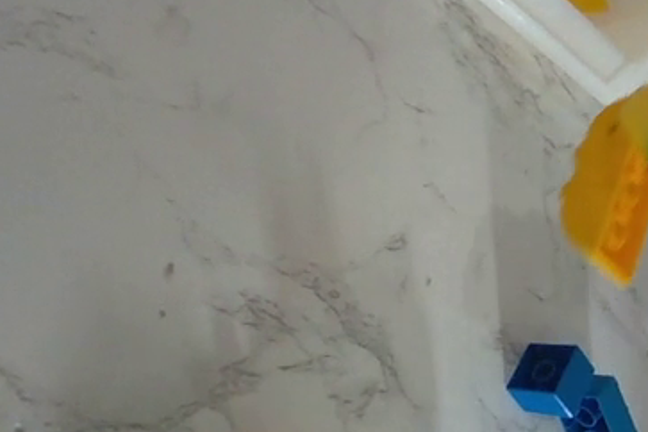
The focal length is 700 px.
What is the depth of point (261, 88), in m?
0.306
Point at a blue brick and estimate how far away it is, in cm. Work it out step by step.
Position in the image: (552, 379)
Edges: (535, 411), (569, 344)
Span in pixels = sqrt((569 - 535)^2 + (411 - 344)^2) = 75 px
True span: about 3.9 cm
Distance = focal length * true span / span in pixels = 700 * 3.9 / 75 = 36.4 cm
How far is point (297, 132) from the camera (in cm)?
31.4
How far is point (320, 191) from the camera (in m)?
0.316
